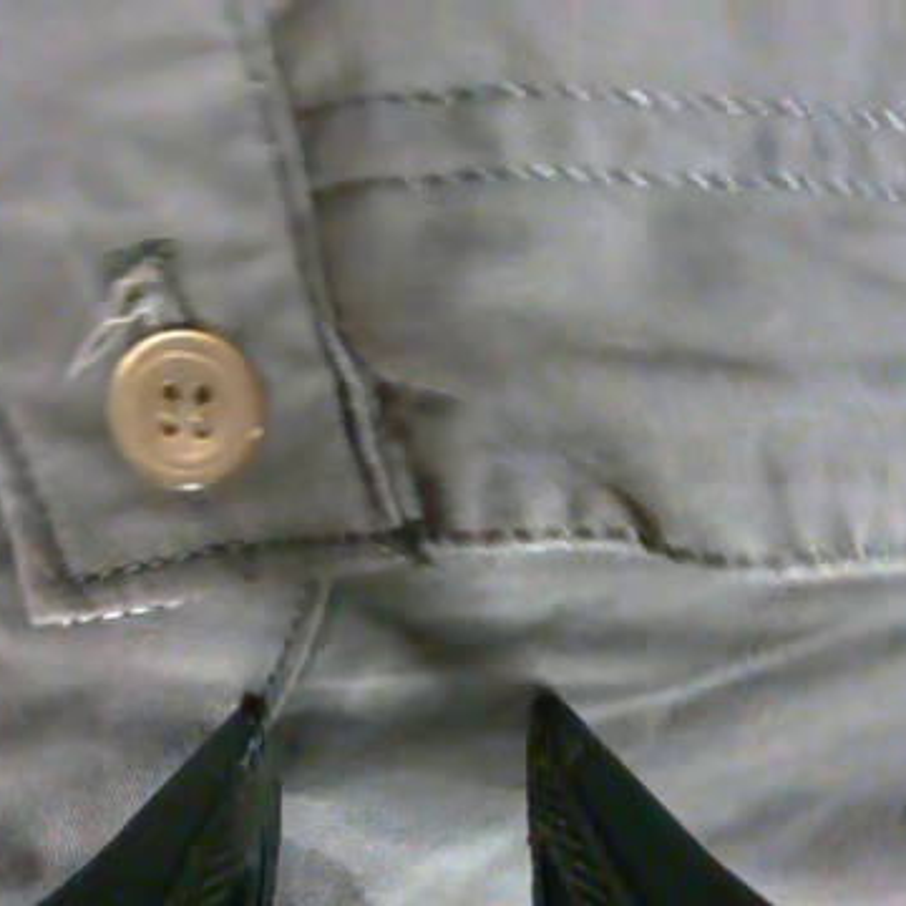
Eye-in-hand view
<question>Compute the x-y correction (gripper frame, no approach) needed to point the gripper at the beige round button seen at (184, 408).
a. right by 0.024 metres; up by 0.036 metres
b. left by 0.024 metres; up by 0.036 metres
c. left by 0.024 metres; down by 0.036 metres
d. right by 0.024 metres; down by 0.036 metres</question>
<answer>b.</answer>
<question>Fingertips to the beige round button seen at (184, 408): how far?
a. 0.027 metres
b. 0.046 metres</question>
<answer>b.</answer>
